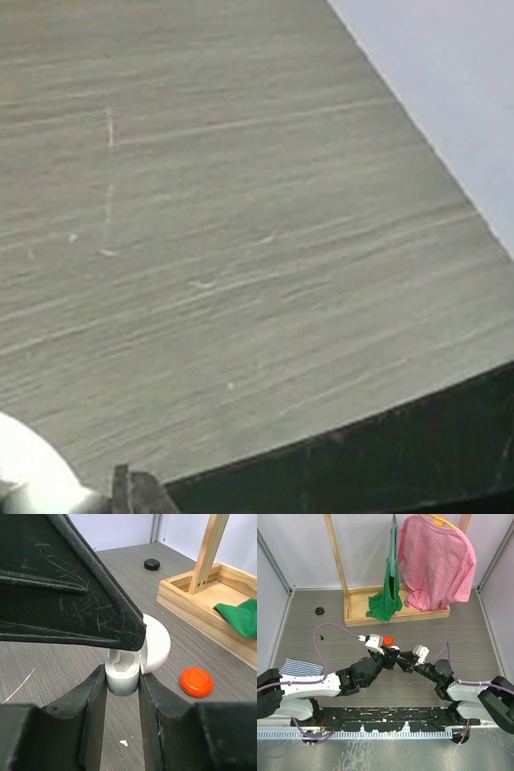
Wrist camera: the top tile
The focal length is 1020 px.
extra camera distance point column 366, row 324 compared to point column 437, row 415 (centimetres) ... 37
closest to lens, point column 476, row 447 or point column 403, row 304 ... point column 476, row 447
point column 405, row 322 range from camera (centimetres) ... 56
